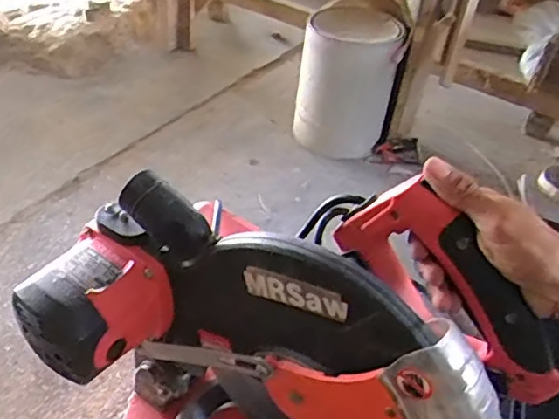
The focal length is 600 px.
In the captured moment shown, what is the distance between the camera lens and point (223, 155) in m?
1.120

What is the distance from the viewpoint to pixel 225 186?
1063 mm

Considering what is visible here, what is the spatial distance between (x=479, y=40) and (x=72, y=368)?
1.362 metres

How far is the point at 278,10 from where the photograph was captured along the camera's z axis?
1.450 m

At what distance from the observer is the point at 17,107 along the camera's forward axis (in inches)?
46.21

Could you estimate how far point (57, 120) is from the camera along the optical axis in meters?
1.153

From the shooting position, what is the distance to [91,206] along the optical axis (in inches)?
37.85

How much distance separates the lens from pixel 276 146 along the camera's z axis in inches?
45.59

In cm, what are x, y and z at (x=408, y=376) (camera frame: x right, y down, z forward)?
(8.1, 10.7, 38.8)

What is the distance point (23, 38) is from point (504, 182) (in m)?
1.025

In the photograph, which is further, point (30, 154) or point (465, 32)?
point (465, 32)

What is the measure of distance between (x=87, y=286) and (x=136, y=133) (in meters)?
0.701

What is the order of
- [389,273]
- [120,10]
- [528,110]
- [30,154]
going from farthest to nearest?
1. [120,10]
2. [528,110]
3. [30,154]
4. [389,273]

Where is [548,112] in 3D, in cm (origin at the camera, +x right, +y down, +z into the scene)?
(50.3, -18.3, 117.2)

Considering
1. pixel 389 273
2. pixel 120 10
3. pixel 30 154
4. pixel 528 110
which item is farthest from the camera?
pixel 120 10

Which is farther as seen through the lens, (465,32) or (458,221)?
(465,32)

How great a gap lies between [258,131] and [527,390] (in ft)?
2.671

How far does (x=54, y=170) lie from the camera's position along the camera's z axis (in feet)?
3.361

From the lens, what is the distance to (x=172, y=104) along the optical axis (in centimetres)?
124.2

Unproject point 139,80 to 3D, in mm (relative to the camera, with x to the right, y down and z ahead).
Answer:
(-305, -280, 1277)

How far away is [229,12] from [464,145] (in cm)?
70.9

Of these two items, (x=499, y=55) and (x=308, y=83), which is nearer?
(x=308, y=83)

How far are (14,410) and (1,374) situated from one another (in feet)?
0.179
